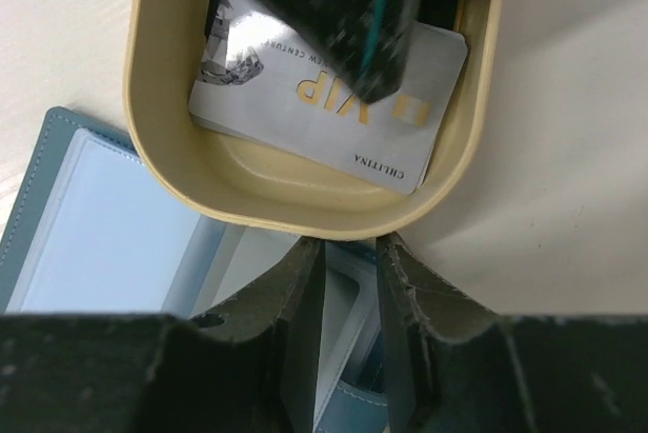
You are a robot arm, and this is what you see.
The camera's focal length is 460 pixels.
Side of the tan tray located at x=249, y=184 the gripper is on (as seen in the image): right
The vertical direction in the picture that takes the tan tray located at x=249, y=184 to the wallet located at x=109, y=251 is down.
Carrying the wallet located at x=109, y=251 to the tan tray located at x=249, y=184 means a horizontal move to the right in the frame.
